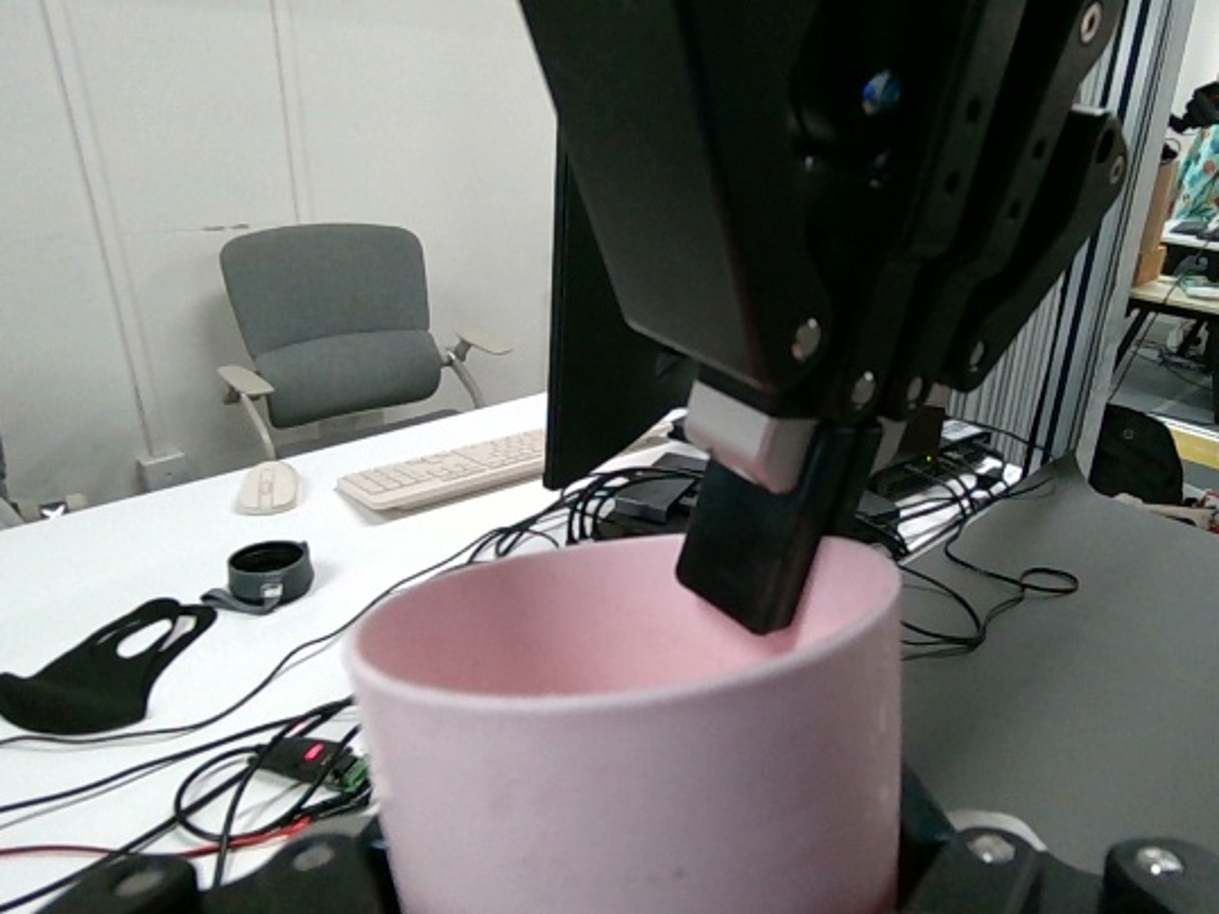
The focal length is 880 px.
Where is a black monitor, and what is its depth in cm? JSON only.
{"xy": [616, 383], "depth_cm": 82.2}
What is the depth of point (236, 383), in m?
1.761
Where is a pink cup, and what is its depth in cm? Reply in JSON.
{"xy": [641, 797], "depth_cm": 8.5}
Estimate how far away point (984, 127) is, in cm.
12.4
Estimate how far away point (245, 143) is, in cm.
194.5
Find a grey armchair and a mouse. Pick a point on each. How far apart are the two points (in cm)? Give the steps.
Grey armchair: pixel (329, 295), depth ≈ 200.4 cm
Mouse: pixel (267, 487), depth ≈ 103.5 cm
Gap in the image plane ≈ 55.7 cm
Depth gap = 200.4 - 103.5 = 96.9 cm
Distance = √(gap in the image plane² + depth gap²) = √(55.7² + 96.9²) = 111.8 cm
